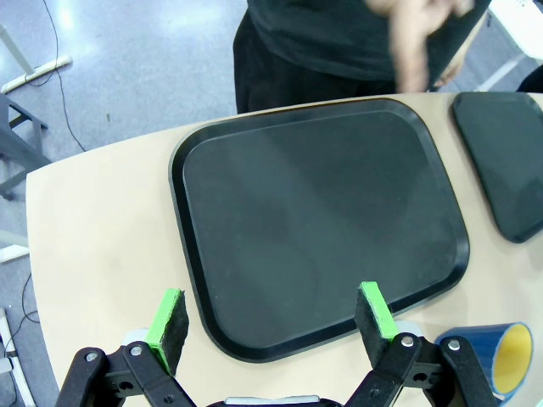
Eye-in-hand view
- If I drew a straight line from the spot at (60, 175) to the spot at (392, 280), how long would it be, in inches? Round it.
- 16 inches.
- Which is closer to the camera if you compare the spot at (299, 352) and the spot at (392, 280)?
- The spot at (299, 352).
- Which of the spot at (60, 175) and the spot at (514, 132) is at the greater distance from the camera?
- The spot at (514, 132).
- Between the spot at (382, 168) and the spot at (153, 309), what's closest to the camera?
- The spot at (153, 309).
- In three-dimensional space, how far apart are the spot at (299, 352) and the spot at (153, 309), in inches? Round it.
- 6 inches.
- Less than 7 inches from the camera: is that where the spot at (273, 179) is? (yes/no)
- No.
